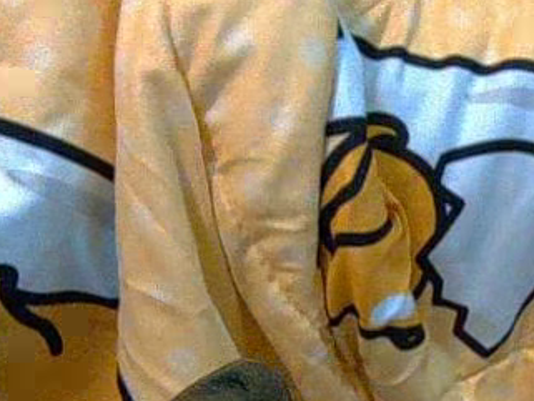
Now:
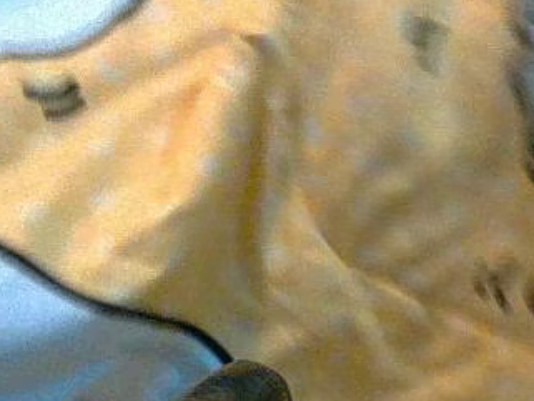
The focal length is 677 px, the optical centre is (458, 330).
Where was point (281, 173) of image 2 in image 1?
out of view
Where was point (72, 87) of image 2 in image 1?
out of view
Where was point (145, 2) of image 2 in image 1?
out of view
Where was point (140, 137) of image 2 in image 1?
out of view
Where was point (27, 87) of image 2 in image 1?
out of view
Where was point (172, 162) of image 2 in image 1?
out of view
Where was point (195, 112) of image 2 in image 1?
out of view
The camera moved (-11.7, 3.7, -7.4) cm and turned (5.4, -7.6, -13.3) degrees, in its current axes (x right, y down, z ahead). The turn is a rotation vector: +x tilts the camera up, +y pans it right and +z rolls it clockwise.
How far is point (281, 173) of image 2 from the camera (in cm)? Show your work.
Same point in image 1: out of view, so can't triangulate
Estimated depth ~ 31.6 cm
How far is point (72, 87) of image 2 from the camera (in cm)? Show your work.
Same point in image 1: out of view, so can't triangulate
Estimated depth ~ 30.1 cm
